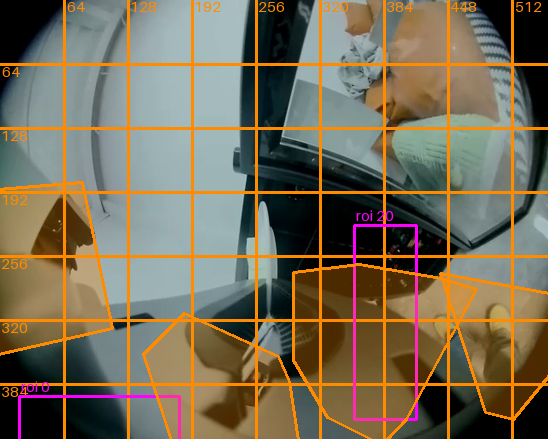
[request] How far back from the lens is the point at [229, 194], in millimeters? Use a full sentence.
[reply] The distance between the lens and the point at [229, 194] is 737 millimetres.
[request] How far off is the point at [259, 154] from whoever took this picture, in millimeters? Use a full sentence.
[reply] The camera sees the point at [259, 154] at a depth of 145 millimetres.
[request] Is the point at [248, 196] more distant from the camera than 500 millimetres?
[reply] no
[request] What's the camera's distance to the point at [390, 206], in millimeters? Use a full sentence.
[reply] The z-distance from the camera to the point at [390, 206] is 175 millimetres.
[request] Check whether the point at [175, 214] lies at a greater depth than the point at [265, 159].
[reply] yes
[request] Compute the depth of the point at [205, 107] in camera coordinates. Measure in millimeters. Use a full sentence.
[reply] Along the camera's viewing axis, the point at [205, 107] is 514 millimetres out.
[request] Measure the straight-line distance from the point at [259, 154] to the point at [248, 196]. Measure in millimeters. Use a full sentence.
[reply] Taking depth into account, the point at [259, 154] and the point at [248, 196] are 67 millimetres apart.
